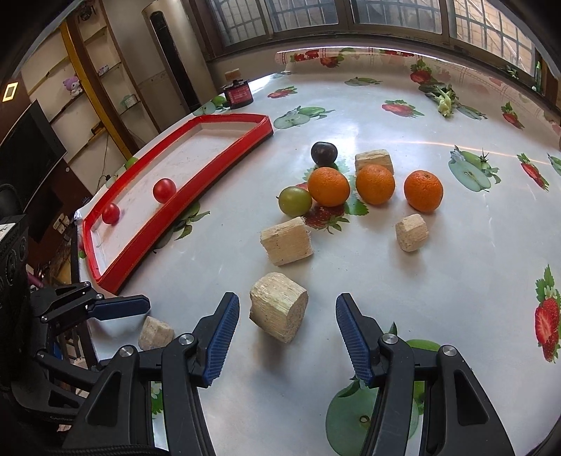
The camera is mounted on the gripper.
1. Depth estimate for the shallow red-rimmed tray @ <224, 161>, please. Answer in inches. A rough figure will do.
Approximately 9 inches.
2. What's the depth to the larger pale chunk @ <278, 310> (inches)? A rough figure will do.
That's 4 inches.
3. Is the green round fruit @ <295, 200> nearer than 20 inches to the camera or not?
yes
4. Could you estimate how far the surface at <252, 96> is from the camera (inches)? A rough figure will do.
It's 17 inches away.
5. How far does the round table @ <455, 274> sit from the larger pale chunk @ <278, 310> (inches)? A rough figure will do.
It comes to 5 inches.
